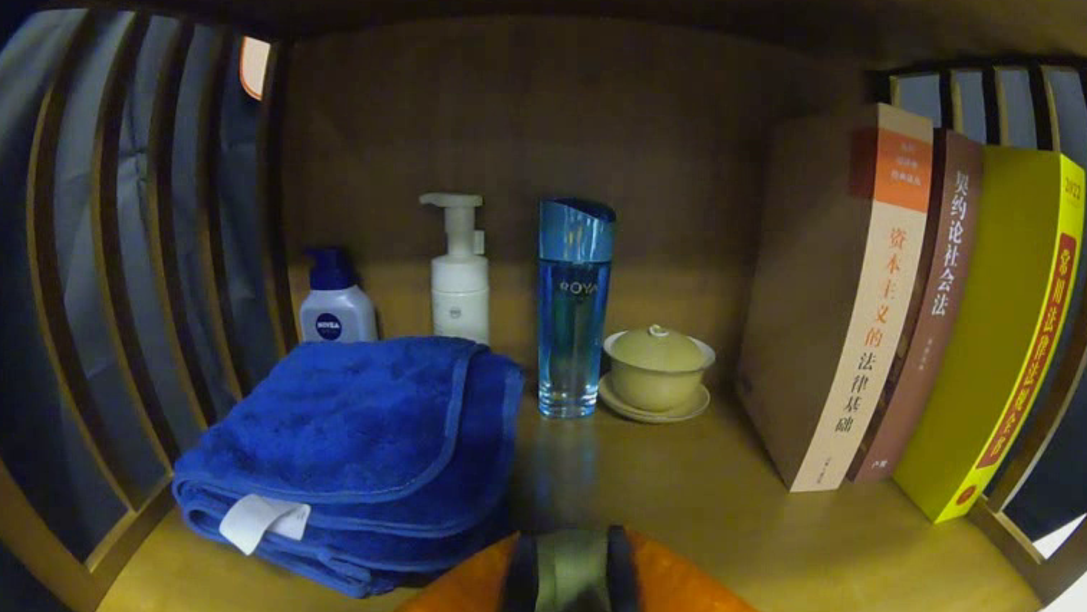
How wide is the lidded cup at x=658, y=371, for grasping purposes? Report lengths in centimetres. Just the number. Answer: 7.1
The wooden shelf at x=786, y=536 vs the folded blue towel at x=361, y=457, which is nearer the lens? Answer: folded blue towel
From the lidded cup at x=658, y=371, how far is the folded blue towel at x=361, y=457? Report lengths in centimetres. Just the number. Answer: 21.0
